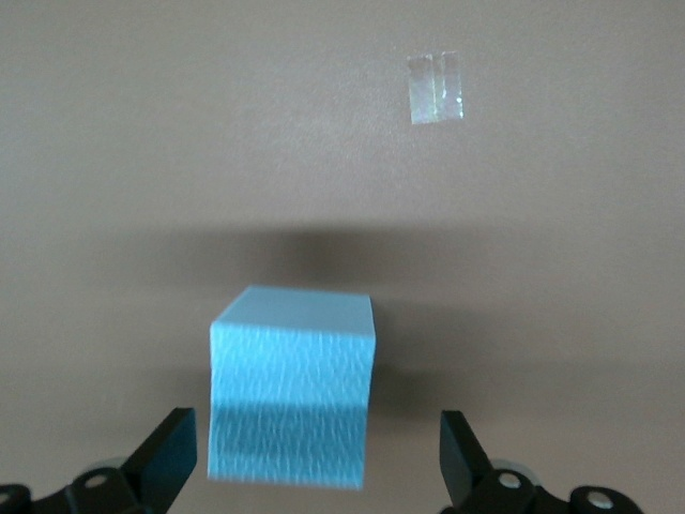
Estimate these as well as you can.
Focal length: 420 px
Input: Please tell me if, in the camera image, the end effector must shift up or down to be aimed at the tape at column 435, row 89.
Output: Shift up, then it points at the tape at column 435, row 89.
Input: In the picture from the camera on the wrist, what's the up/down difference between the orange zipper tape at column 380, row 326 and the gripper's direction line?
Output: The camera can't see the orange zipper tape from here.
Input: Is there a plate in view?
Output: no
